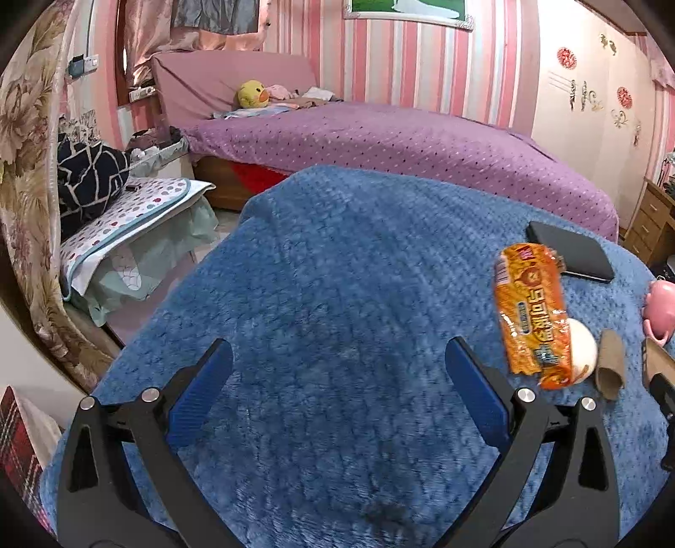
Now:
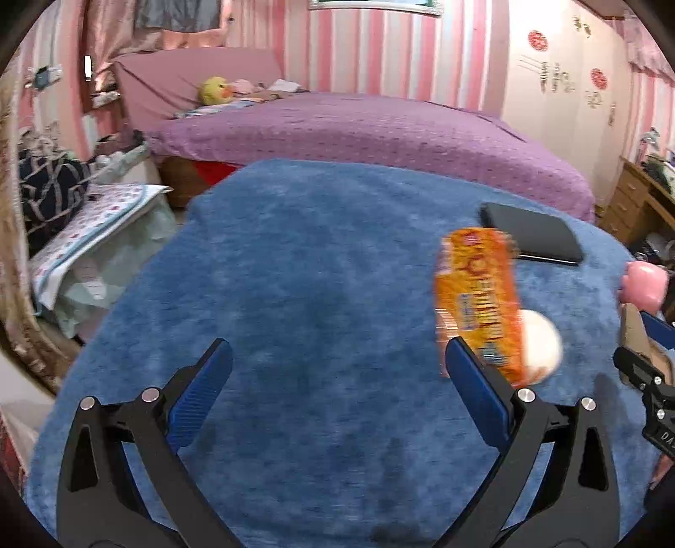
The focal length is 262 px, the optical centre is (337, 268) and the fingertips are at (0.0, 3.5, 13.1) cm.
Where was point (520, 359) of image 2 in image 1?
[568, 359]
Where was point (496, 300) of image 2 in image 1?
[548, 308]
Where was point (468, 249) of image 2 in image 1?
[523, 262]
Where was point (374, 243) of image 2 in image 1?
[439, 252]
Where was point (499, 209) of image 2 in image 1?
[542, 227]
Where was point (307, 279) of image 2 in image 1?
[384, 282]
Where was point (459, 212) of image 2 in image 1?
[508, 228]
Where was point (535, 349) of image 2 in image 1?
[578, 352]
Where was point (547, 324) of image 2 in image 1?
[587, 332]
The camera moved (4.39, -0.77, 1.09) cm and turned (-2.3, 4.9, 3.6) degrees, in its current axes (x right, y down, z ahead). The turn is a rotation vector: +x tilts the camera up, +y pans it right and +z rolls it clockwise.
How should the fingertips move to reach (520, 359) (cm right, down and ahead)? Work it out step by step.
Match in image 1: (568, 359)
Lens distortion: too large to triangulate
Estimated depth ~ 13.5 cm
Right of the camera ~ 12.3 cm
Down from the camera ~ 6.1 cm
From the fingertips = (right, down, depth) - fingertips = (12.3, 6.1, 13.5) - (0.0, 3.5, 13.1) = (12.3, 2.6, 0.4) cm
Is that point where the fingertips would close? no
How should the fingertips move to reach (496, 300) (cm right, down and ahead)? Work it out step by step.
Match in image 1: (548, 308)
Lens distortion: too large to triangulate
Estimated depth ~ 17.2 cm
Right of the camera ~ 12.2 cm
Down from the camera ~ 2.5 cm
From the fingertips = (right, down, depth) - fingertips = (12.2, 2.5, 17.2) - (0.0, 3.5, 13.1) = (12.2, -1.0, 4.1) cm
Is that point where the fingertips would close? no
